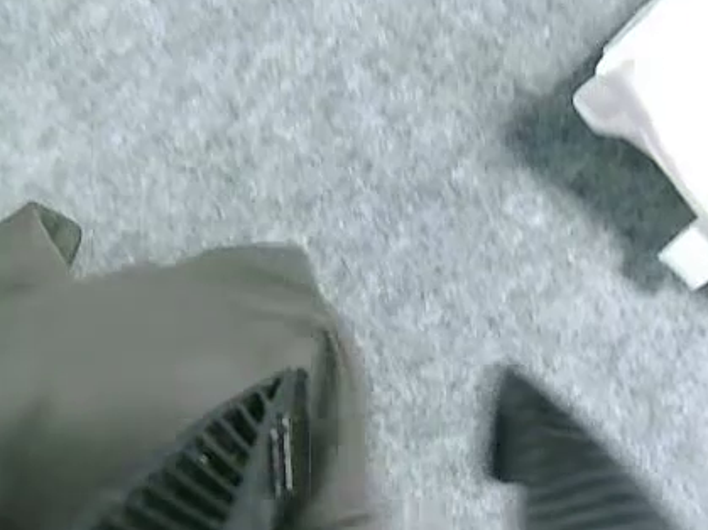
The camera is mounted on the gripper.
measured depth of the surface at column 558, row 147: 234 mm.
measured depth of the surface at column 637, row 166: 230 mm.
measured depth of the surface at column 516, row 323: 222 mm.
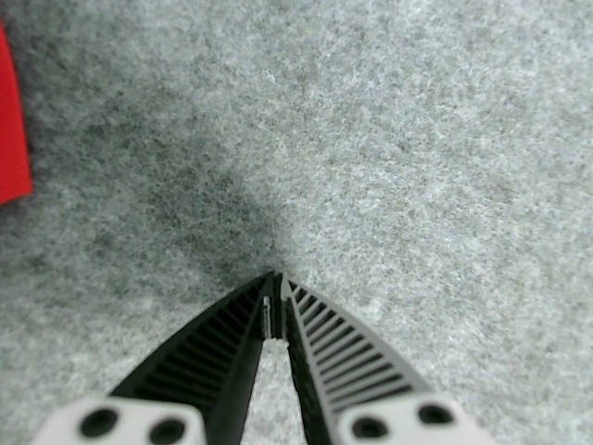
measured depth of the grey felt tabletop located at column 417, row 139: 139 mm.
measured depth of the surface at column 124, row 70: 123 mm.
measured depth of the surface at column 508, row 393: 151 mm.
